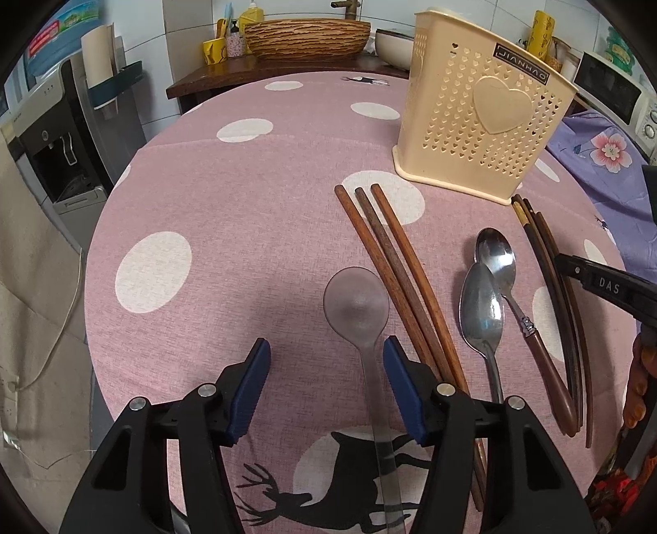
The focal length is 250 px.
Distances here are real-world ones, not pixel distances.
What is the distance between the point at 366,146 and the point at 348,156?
0.033 metres

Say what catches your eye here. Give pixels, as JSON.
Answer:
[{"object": "clear spoon", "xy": [361, 324]}]

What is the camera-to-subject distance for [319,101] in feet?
1.026

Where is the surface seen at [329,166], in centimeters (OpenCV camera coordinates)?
(0.1, -9.9, 21.3)

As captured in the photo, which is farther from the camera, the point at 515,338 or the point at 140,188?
the point at 140,188

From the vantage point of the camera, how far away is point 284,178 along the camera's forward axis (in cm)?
20.1

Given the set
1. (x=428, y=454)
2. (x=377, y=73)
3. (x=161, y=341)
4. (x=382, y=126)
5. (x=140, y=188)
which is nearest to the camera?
(x=428, y=454)

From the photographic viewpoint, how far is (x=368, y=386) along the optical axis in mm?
120

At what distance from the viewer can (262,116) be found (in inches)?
10.90

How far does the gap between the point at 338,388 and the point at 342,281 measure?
0.188 ft

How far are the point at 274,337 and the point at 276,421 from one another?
45 mm

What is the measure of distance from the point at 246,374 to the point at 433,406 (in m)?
0.067

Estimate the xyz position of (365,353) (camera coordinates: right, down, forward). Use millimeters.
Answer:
(20, 41, 129)

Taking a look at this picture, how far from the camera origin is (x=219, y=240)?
0.164m

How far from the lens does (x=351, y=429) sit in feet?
0.353

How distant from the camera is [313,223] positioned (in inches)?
6.92

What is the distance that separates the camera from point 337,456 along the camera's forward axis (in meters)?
0.100

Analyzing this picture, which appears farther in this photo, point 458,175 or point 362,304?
point 458,175
